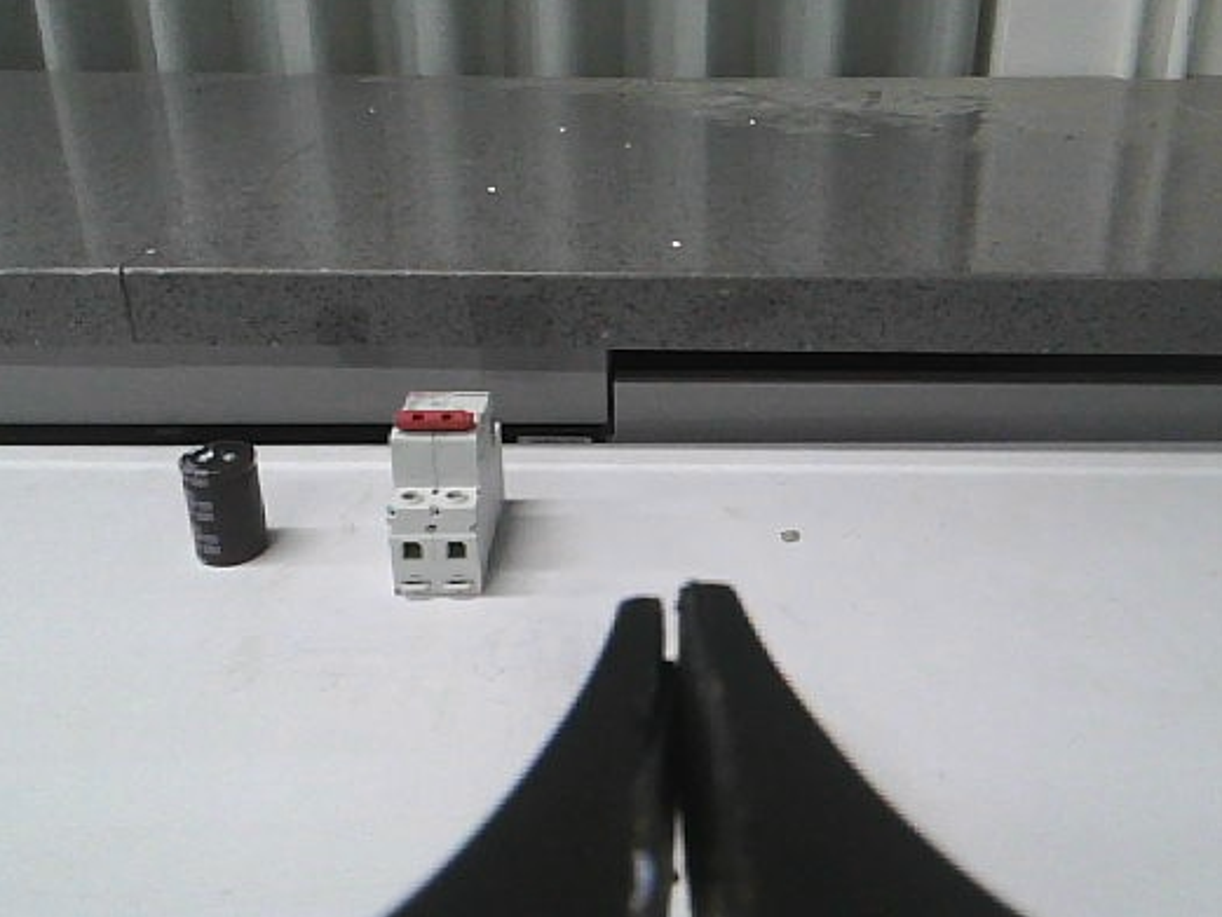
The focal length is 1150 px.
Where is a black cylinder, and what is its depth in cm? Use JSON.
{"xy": [223, 500], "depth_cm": 48.0}
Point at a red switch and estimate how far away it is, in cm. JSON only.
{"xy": [437, 420], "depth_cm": 46.2}
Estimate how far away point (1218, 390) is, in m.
0.583
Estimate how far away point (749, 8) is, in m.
1.087
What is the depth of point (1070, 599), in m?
0.470
